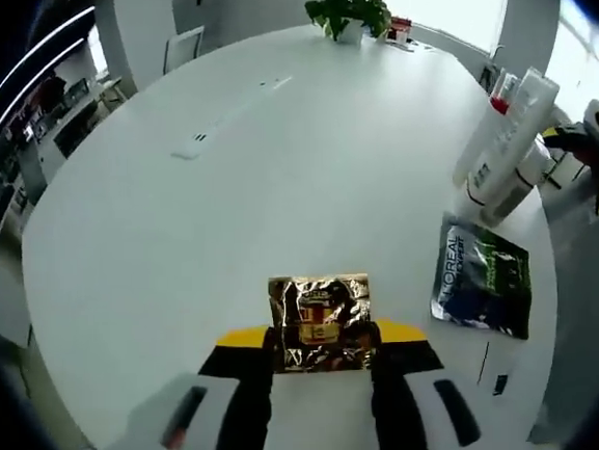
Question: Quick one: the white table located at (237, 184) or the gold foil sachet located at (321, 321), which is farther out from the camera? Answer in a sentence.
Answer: Of the two, the gold foil sachet located at (321, 321) and the white table located at (237, 184), the farther is the white table.

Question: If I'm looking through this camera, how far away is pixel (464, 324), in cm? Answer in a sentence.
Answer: The camera is separated from pixel (464, 324) by 13.9 cm.

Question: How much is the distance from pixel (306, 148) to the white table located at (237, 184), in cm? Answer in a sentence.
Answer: distance from pixel (306, 148) to the white table located at (237, 184) is roughly 9.8 cm

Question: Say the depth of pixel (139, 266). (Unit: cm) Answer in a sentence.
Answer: The picture puts pixel (139, 266) at a depth of 18.6 cm.

